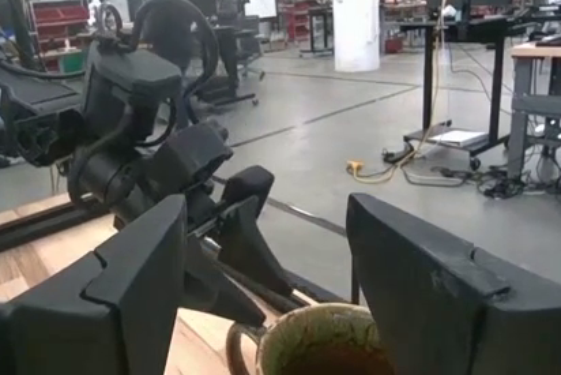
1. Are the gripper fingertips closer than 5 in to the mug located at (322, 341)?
no
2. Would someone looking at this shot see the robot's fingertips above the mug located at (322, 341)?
yes
